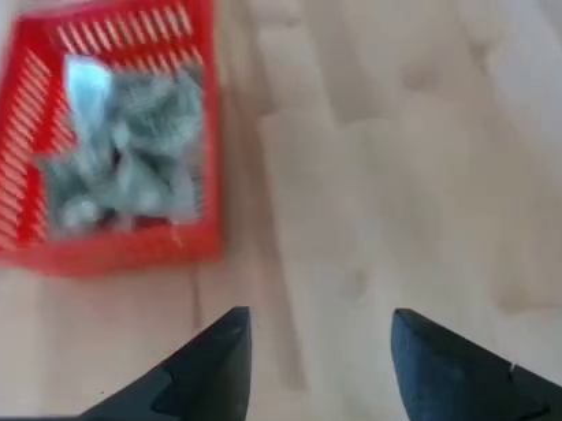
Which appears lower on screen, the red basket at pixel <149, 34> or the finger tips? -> The finger tips
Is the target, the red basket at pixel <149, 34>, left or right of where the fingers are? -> left
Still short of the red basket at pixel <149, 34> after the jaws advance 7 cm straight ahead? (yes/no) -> Yes
